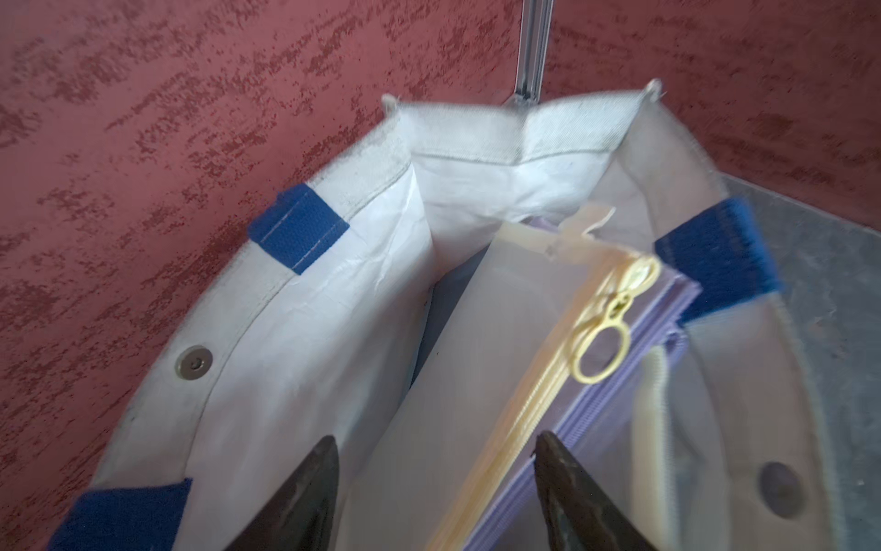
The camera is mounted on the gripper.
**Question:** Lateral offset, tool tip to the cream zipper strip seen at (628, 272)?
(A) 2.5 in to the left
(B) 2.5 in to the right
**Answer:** (B) 2.5 in to the right

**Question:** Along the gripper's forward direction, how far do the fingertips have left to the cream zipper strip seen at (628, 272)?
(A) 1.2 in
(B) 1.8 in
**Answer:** (A) 1.2 in

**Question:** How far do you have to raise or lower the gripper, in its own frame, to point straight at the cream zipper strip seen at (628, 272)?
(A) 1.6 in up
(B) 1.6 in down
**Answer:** (A) 1.6 in up

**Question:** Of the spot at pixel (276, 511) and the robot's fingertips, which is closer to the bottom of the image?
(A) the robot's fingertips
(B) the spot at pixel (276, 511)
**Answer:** (B) the spot at pixel (276, 511)

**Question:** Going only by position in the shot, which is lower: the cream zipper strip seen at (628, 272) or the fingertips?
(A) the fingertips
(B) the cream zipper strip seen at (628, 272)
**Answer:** (A) the fingertips

